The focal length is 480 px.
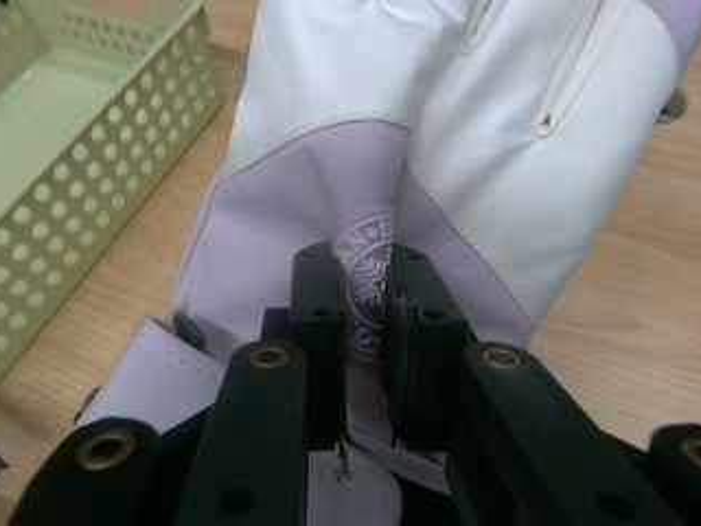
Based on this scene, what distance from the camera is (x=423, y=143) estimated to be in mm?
112

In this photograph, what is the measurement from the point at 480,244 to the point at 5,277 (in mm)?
237

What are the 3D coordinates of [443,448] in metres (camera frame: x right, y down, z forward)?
(0.016, 0.031, 0.082)

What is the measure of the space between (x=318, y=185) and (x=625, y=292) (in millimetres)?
227

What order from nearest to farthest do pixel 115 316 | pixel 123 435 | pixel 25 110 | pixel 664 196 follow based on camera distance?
pixel 123 435 → pixel 115 316 → pixel 664 196 → pixel 25 110

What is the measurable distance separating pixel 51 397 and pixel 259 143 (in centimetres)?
23.1

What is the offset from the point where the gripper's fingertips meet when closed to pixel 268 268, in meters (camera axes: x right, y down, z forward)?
(-0.019, -0.005, 0.003)

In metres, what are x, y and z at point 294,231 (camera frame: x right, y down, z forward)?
(-0.013, -0.007, 0.112)

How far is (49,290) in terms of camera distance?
261 millimetres

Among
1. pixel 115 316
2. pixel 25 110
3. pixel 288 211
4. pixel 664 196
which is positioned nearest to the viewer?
pixel 288 211

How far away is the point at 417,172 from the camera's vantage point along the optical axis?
4.46 inches

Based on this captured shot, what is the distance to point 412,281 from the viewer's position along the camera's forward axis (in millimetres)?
89

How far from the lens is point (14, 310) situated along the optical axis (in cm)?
24.3

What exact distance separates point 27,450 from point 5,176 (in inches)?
8.25

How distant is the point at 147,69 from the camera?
0.267 meters

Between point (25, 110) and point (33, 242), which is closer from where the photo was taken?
point (33, 242)

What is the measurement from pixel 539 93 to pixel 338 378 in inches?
3.46

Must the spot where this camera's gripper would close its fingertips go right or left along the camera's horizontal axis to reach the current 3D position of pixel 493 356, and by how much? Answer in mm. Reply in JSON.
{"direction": "right", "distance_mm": 23}

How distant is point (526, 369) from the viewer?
71mm

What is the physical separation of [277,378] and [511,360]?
3.6 centimetres

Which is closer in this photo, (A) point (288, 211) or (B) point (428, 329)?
(B) point (428, 329)

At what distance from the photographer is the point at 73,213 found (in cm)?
25.6

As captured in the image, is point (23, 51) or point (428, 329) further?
point (23, 51)

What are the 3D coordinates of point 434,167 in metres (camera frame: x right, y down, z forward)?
(0.020, -0.022, 0.114)

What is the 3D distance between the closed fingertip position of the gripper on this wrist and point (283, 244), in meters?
0.019

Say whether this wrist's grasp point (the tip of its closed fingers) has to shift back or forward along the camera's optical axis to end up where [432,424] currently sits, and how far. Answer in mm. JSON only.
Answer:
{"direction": "back", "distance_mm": 32}

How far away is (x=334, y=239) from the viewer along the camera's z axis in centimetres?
10.1
